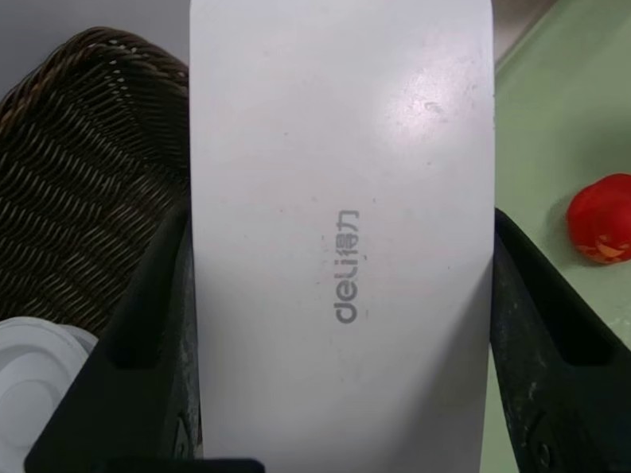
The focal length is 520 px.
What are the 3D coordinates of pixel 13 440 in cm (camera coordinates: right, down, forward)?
(-17.4, 11.8, 28.7)

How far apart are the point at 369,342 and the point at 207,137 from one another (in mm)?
55

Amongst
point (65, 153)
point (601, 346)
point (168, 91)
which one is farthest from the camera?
point (65, 153)

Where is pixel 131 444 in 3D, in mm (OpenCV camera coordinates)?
(-25, 28, 67)

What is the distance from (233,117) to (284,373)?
0.056 m

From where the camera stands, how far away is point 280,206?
10.8 cm

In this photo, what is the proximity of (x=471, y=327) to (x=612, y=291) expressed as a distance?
0.230 m

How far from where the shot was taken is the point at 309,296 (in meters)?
0.110

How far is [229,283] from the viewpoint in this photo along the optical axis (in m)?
0.109

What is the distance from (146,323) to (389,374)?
53 millimetres

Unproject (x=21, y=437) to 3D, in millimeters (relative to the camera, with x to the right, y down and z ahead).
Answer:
(-169, 116, 287)

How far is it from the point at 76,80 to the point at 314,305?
0.774 ft

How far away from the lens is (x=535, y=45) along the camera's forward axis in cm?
34.8

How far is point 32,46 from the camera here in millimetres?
264

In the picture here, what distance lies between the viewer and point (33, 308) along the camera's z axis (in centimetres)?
33.7

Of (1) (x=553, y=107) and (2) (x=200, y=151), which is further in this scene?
(1) (x=553, y=107)

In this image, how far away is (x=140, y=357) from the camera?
0.086 meters

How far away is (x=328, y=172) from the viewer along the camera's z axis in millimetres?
107

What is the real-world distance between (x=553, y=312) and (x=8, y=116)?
27.6cm

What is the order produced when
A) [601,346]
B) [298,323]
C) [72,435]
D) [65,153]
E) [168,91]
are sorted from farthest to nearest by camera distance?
[65,153] > [168,91] > [298,323] > [601,346] > [72,435]

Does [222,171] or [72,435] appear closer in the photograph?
[72,435]

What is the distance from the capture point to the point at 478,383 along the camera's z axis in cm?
11.4

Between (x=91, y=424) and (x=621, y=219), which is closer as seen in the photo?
(x=91, y=424)
